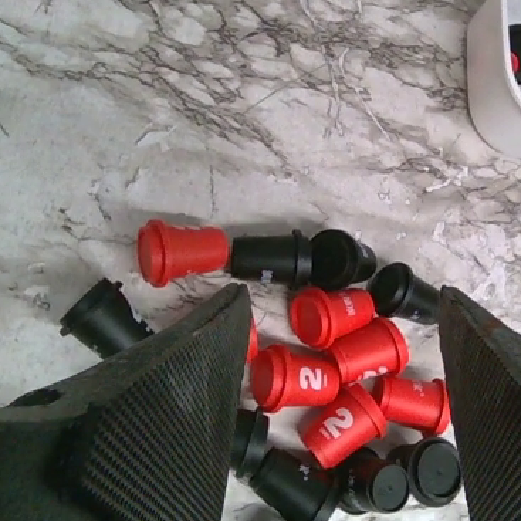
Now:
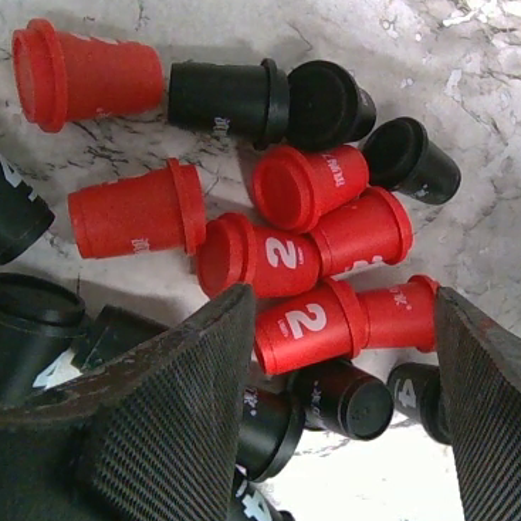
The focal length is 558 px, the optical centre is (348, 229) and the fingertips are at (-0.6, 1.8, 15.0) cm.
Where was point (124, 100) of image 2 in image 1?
[203, 263]
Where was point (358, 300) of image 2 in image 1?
[373, 399]
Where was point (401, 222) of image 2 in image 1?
[397, 340]
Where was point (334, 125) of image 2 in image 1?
[342, 272]
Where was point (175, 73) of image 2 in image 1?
[235, 243]
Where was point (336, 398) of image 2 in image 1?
[365, 480]
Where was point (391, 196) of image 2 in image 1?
[389, 321]
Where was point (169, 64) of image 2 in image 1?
[231, 238]
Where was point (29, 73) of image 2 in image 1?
[147, 251]
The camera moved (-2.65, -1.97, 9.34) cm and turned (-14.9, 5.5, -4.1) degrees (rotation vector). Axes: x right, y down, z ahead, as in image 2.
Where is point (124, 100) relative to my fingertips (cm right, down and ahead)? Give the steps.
Match in image 1: (203, 263)
Lens distortion: small, but the shift is too small to rely on once the turn is undone
Depth by eye ≈ 19.2 cm
Right of the camera = (x − centre x) × depth / focal length = (124 − 348) × 19.2 / 558 = -7.7 cm
Down from the camera = (y − centre y) × depth / focal length = (100 − 229) × 19.2 / 558 = -4.4 cm
From the fingertips = (right, down, depth) − fingertips = (-7.7, -4.4, 19.2) − (-0.6, 1.8, 15.0) = (-7.1, -6.2, 4.2) cm
Between the fingers? no
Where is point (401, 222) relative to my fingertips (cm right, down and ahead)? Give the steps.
Match in image 1: (397, 340)
Lens distortion: small
With the camera's turn undone = (397, 340) rotated by (14.9, -5.5, 4.1) degrees = (340, 195)
Parallax in x = 340 − 401 = -61 px
Pixels from centre = 340 − 348 = -8 px
Depth = (focal length × move right − pixels from centre × move ahead) / parallax = (558 × (-2.65) − (-8) × 9.34) / (-61) = (-1478.7 − (-74.72)) / (-61) = -1403.98 / (-61) = 23.0 cm
Right of the camera = (x − centre x) × depth / focal length = (401 − 348) × 23.0 / 558 = 2.2 cm
Down from the camera = (y − centre y) × depth / focal length = (222 − 229) × 23.0 / 558 = -0.3 cm
From the fingertips = (right, down, depth) − fingertips = (2.2, -0.3, 23.0) − (-0.6, 1.8, 15.0) = (2.8, -2.1, 8.0) cm
Between the fingers? no
